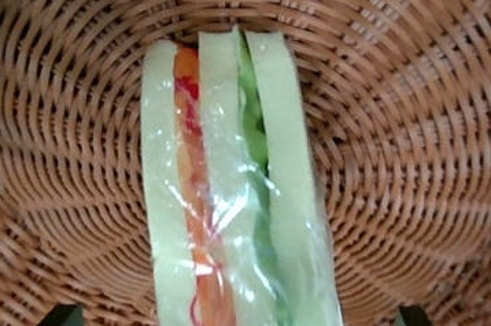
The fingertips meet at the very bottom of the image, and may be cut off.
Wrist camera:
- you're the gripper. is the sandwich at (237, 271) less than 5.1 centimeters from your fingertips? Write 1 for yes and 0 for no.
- 1
